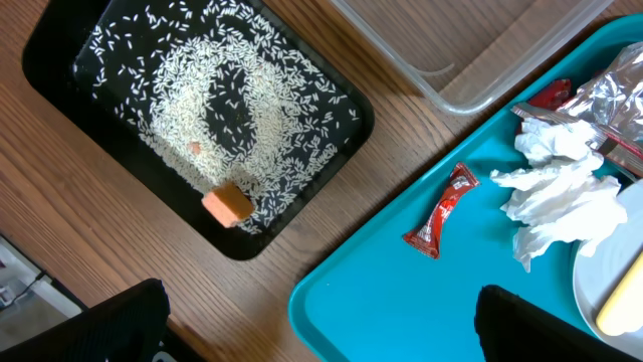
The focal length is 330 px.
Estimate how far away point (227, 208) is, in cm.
28.6
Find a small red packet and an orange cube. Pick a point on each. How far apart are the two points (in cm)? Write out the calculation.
Small red packet: at (423, 239), depth: about 29.1 cm
Orange cube: at (226, 202), depth: about 29.0 cm
Difference in the image plane: about 17.8 cm
Depth difference = 29.1 - 29.0 = 0.1 cm
Distance = sqrt(difference in the image plane^2 + depth difference^2) = sqrt(17.8^2 + 0.1^2) = 17.8 cm
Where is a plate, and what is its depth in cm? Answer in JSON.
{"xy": [601, 269], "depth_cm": 28.9}
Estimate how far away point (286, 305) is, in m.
0.35
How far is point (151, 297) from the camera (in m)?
0.09
